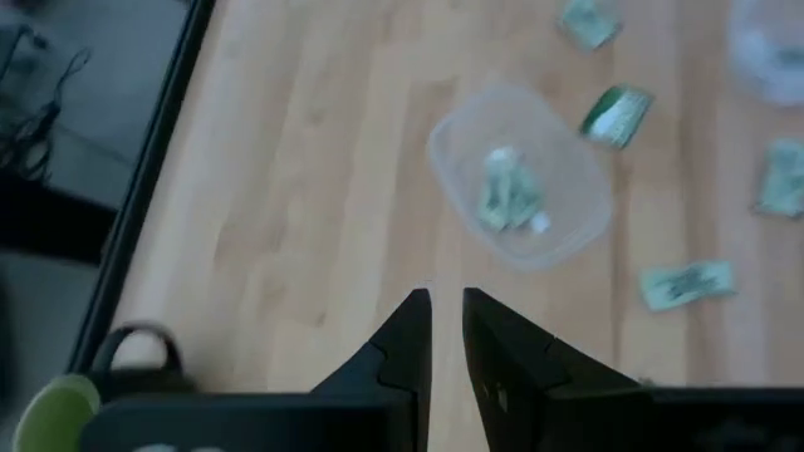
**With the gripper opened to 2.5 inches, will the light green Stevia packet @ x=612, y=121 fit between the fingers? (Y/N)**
Y

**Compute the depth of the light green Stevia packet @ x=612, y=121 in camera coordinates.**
It's 13.3 inches away.

